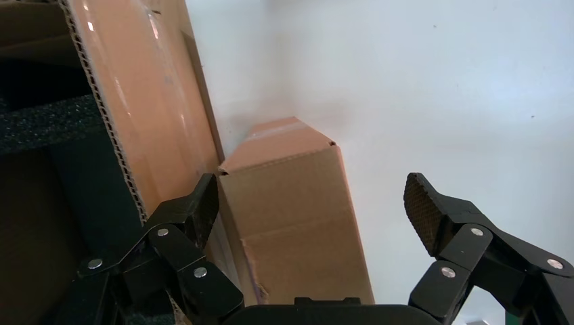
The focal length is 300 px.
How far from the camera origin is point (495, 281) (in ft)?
0.323

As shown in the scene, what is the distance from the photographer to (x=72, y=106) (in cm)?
21.6

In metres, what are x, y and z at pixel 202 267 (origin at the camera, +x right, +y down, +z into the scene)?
(-0.026, 0.031, 0.090)

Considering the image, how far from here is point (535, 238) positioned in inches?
14.17

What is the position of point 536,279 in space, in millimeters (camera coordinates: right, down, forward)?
(76, 34, 89)

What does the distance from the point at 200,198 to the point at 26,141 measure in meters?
0.185

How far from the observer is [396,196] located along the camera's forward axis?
1.094ft

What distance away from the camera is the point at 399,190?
33.2 cm

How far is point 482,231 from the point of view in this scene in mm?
105

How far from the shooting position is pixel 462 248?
0.095 m

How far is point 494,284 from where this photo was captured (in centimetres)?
9.9

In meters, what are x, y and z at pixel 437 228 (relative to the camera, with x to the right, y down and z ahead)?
(0.062, 0.026, 0.121)

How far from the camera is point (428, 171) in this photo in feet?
1.077
